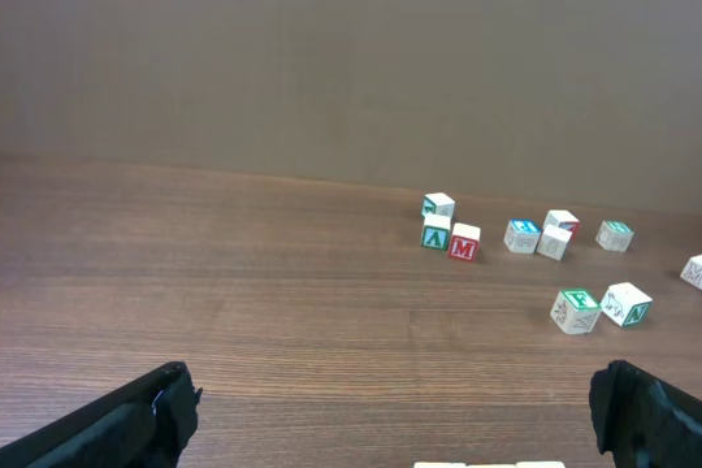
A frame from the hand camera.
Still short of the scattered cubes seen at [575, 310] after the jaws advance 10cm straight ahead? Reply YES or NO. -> YES.
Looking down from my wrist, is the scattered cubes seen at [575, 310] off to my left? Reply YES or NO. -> NO.
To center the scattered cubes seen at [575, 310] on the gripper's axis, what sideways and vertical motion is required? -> 15.8cm to the right and 15.5cm down.
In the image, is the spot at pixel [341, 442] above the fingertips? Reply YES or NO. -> NO.
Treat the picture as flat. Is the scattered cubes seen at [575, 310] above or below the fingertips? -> Above.
